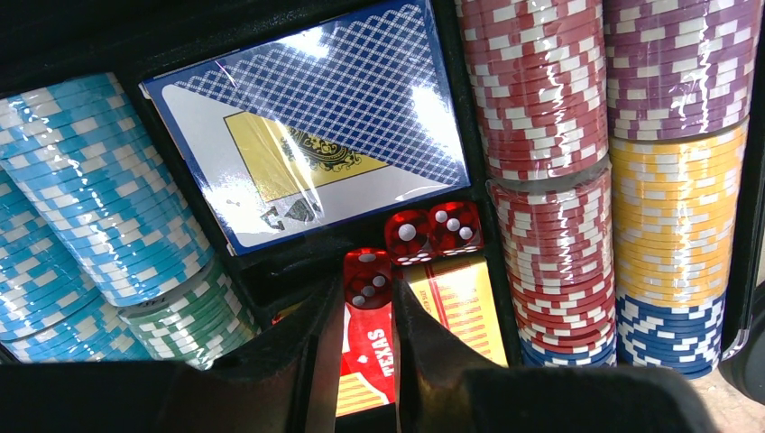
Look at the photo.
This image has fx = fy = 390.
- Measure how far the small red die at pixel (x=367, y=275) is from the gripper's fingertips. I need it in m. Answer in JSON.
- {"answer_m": 0.006}
